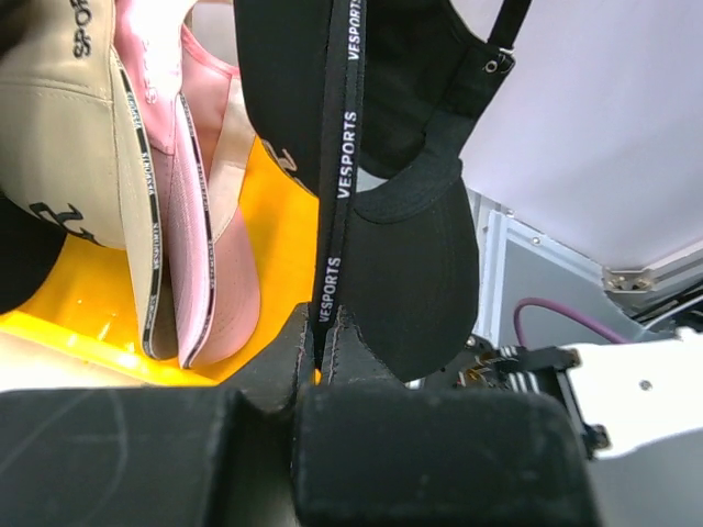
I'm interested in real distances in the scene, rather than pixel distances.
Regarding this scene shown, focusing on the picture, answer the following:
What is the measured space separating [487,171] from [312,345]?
462 millimetres

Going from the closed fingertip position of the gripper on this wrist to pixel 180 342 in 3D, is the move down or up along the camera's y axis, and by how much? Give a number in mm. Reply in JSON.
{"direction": "down", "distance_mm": 26}

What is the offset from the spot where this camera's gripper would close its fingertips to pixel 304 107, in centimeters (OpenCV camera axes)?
(-0.9, -7.9, 1.7)

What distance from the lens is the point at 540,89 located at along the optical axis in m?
0.421

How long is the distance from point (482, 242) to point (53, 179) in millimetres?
429

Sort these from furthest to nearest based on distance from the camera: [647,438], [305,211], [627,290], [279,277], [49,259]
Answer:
[627,290], [305,211], [279,277], [49,259], [647,438]

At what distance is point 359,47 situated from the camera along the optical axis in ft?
0.348

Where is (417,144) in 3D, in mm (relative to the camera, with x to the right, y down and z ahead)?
(41, -68, 237)

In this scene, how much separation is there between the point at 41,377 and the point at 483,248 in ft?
1.455

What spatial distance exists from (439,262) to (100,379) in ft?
0.838

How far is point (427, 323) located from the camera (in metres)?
0.200

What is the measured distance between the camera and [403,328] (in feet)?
0.629

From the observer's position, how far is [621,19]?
35.8 cm

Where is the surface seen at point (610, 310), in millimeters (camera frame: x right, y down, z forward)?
(341, 54, 545)

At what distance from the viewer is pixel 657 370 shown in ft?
0.781

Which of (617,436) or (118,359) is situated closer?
(617,436)

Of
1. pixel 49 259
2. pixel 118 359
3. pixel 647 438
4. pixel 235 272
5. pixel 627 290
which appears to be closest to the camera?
pixel 647 438

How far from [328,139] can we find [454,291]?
12.7 cm

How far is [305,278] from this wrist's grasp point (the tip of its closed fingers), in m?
0.249

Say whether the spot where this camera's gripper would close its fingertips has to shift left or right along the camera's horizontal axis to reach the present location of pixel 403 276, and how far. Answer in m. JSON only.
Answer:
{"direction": "right", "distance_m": 0.032}

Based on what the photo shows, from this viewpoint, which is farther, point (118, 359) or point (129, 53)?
point (118, 359)

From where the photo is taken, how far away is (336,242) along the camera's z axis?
0.342 feet

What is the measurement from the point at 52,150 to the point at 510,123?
416 mm

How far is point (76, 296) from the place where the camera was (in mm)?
320

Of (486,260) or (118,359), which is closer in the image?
(118,359)

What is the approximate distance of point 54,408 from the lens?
3.3 cm

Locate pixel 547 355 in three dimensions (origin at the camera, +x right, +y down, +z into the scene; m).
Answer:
(0.127, 0.054, 0.266)
